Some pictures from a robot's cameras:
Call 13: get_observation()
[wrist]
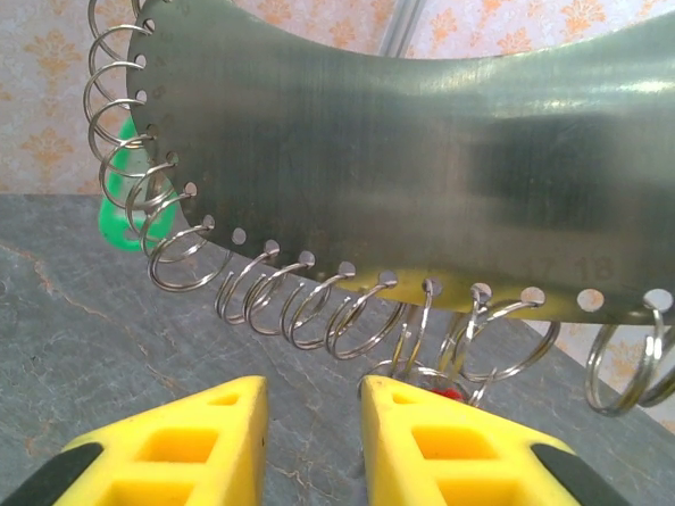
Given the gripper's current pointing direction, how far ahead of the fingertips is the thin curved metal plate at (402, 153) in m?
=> 0.022 m
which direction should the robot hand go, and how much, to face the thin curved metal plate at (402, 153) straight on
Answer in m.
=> right by 0.018 m, then up by 0.046 m
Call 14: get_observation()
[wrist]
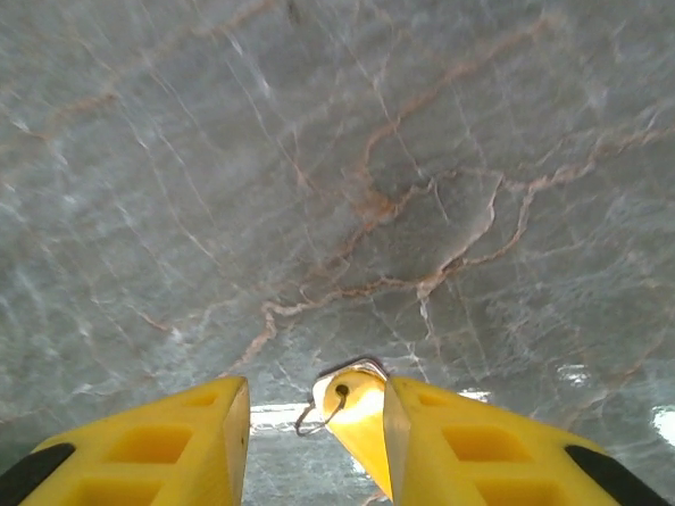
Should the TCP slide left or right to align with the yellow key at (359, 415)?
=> right
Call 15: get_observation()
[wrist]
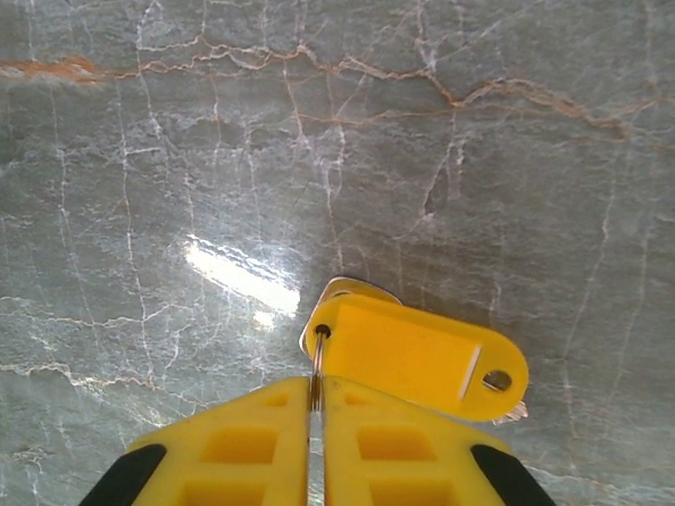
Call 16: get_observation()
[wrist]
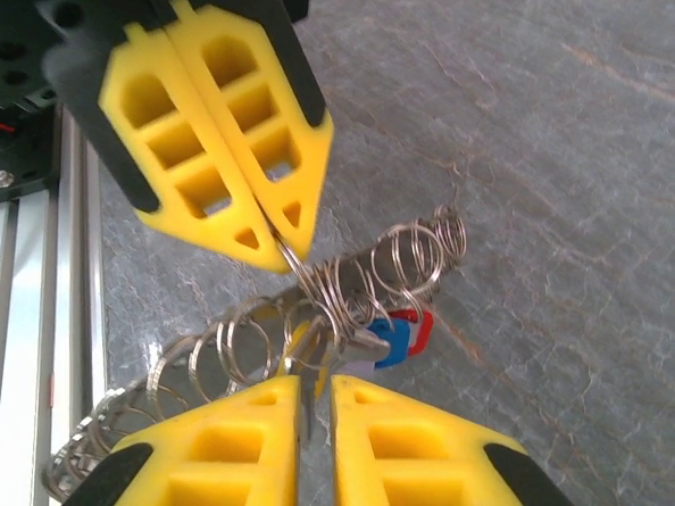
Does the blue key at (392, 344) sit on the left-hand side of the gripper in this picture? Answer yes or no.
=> no
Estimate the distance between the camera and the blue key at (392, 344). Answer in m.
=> 0.151 m
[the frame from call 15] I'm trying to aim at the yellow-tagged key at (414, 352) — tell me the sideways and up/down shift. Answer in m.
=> right by 0.020 m, then up by 0.008 m
